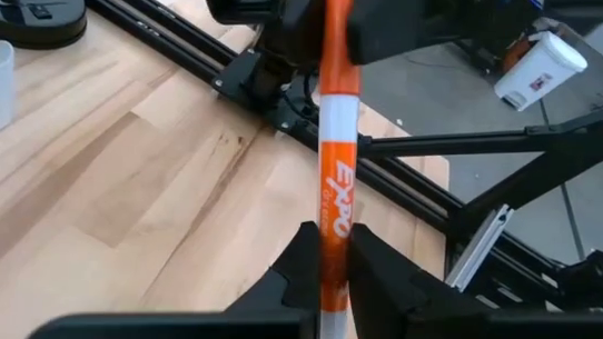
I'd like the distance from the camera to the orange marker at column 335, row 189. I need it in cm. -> 9.6 cm from the camera.
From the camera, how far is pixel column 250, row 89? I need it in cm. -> It's about 50.4 cm away.
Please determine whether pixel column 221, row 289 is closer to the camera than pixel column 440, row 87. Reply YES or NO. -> YES
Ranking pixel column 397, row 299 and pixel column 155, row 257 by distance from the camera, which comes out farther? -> Pixel column 155, row 257, I'd say.
